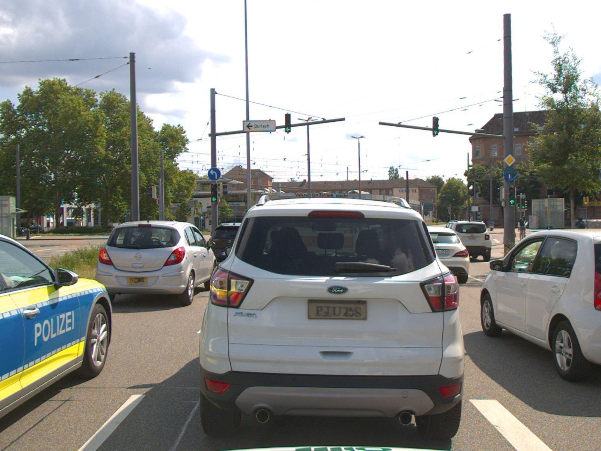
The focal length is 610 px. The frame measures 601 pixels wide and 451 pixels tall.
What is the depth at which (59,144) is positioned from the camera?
7774 cm

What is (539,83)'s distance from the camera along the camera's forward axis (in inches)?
787

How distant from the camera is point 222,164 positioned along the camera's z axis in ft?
91.2

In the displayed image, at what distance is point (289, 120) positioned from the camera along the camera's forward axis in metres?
27.6

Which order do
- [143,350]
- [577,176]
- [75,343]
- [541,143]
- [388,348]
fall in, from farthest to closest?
[541,143] → [577,176] → [143,350] → [75,343] → [388,348]

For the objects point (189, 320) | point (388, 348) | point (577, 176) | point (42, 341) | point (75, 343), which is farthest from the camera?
point (577, 176)

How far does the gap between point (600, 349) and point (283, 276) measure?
11.7ft

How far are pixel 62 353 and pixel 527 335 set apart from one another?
5.09 meters

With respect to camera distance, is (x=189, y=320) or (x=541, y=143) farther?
(x=541, y=143)

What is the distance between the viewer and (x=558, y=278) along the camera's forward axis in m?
6.45

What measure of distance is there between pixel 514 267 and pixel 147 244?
6.50m

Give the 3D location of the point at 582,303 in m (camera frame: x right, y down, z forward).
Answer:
(2.73, 0.72, 5.84)

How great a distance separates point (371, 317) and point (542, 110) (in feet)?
59.1

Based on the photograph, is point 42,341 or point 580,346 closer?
point 42,341

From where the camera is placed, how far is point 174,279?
10.5 metres

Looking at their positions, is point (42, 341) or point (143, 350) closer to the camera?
point (42, 341)

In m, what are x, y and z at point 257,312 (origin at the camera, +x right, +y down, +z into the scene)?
(-0.26, 0.50, 3.66)

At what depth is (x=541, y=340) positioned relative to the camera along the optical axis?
6.71m

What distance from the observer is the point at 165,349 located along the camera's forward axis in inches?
290

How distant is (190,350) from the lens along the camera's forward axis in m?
7.20

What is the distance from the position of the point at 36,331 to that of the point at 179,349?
2928 millimetres

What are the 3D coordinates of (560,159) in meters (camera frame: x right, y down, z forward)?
(8.76, -2.10, 20.23)

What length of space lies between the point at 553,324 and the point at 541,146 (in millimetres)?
16481
